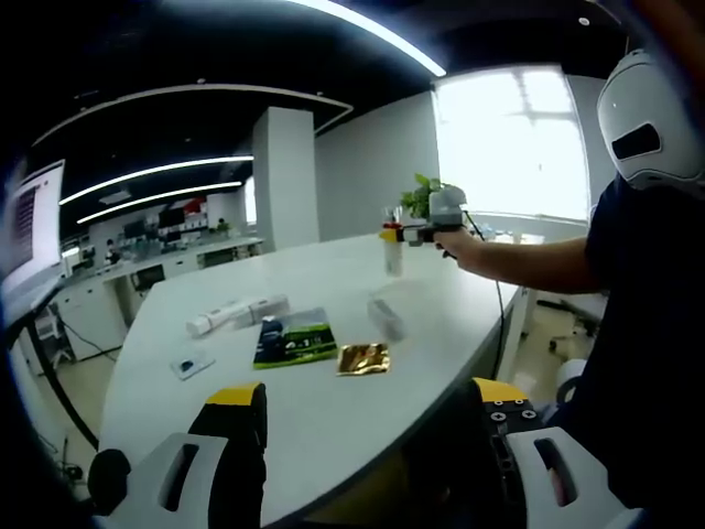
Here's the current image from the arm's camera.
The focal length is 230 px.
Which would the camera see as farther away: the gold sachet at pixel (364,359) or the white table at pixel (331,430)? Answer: The gold sachet is more distant.
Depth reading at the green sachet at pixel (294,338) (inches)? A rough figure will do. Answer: 13 inches, roughly.
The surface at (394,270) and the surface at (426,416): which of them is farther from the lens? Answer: The surface at (394,270) is the farther one.
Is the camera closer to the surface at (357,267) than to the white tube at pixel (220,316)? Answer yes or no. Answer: No
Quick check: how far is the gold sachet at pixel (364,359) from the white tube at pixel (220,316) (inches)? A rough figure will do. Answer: About 11 inches, straight-line.
